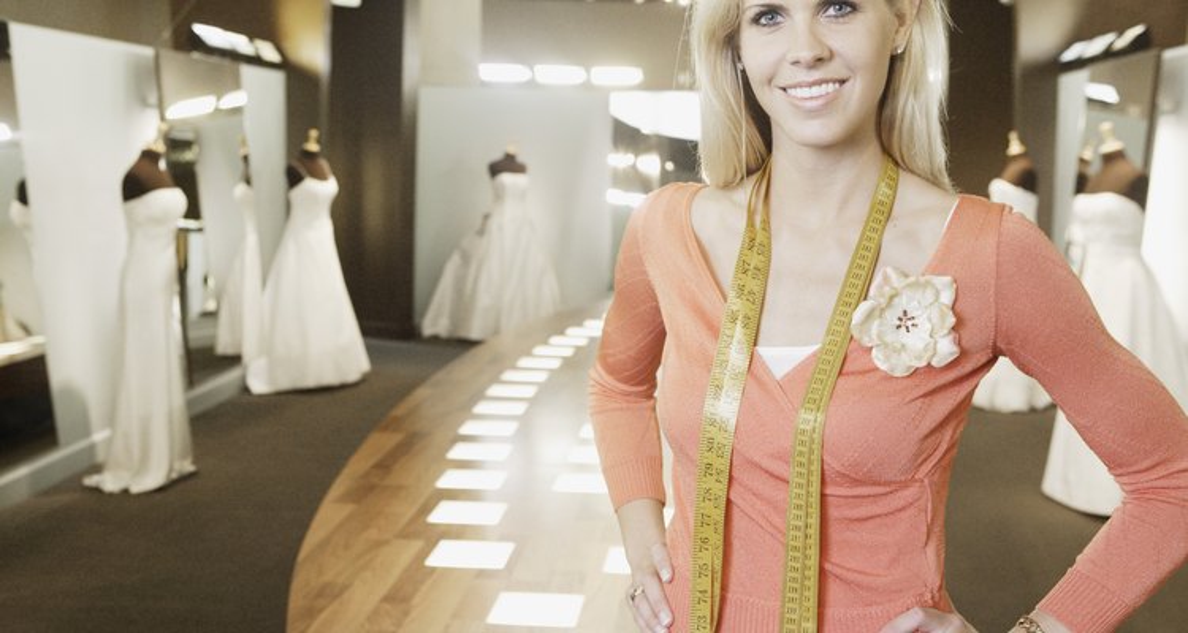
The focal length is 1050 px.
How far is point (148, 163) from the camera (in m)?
2.990
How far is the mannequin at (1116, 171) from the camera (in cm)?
303.3
